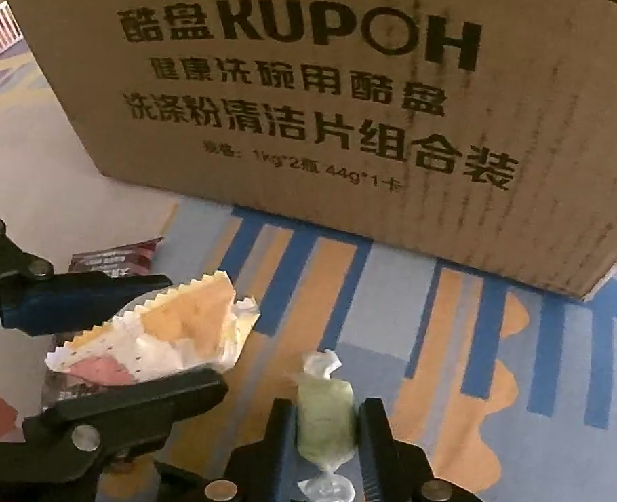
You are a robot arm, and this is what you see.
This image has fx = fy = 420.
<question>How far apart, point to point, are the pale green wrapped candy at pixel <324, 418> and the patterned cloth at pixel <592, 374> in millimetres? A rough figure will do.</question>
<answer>95 mm.</answer>
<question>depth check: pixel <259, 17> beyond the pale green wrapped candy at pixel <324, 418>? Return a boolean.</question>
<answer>False</answer>
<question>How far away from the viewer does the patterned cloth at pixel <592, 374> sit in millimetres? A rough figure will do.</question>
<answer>117 mm.</answer>
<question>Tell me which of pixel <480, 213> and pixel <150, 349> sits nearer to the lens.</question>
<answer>Pixel <150, 349>.</answer>
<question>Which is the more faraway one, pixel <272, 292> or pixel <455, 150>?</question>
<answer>Pixel <272, 292>.</answer>
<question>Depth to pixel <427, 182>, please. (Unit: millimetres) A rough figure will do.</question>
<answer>117 mm.</answer>
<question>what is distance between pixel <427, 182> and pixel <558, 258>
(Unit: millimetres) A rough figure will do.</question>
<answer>50 mm.</answer>
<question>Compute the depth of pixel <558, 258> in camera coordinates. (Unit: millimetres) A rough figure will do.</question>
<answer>117 mm.</answer>
